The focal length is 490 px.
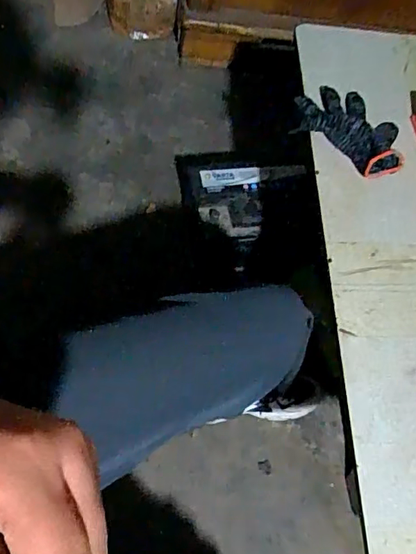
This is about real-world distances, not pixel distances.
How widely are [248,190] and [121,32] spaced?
63.8 cm

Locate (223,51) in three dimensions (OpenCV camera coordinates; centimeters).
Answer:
(3.9, -55.7, 127.1)

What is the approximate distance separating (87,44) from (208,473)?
41.31 inches

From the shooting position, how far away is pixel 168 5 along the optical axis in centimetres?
122.5

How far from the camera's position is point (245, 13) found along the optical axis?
1199 millimetres

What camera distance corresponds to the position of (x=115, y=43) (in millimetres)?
1284

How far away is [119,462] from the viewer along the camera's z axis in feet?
1.789

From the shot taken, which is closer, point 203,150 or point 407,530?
point 407,530

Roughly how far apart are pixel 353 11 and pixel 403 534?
1135 millimetres

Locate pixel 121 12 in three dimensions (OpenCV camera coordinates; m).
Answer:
(-0.216, -0.651, 1.273)

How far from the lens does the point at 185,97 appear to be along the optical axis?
1253 mm

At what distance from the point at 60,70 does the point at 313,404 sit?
3.161 ft

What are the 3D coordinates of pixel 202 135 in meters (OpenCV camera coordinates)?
(-0.014, -0.332, 1.194)

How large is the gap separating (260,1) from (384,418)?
1.007 meters

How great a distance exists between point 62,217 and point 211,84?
52.1cm

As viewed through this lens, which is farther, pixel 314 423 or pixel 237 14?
pixel 237 14

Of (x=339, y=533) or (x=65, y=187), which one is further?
(x=65, y=187)

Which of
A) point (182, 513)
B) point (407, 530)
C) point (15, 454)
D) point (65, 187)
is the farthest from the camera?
point (65, 187)

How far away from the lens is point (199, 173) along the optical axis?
95.8cm

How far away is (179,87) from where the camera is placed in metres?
1.265

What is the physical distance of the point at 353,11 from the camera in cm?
119.7

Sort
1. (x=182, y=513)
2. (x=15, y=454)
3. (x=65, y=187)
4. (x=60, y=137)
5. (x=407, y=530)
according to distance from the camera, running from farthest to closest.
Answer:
(x=60, y=137), (x=65, y=187), (x=182, y=513), (x=407, y=530), (x=15, y=454)

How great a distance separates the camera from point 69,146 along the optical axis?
1237 mm
